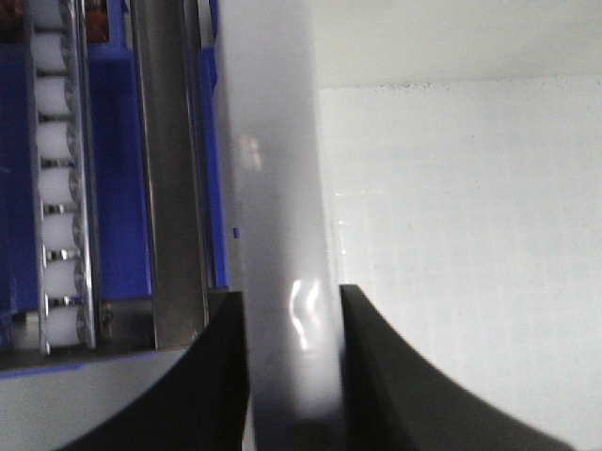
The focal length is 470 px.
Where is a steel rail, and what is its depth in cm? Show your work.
Position in the image: (168, 188)
Edges: (146, 174), (194, 171)
Span in pixels = sqrt((194 - 146)**2 + (174 - 171)**2) = 48 px
True span ~ 3.3 cm
Depth = focal length * true span / span in pixels = 470 * 3.3 / 48 = 32.3 cm
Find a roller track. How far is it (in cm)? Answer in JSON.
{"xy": [57, 188], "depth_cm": 35.4}
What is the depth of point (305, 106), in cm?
8.7
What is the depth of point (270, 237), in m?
0.089
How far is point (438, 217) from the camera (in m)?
0.298
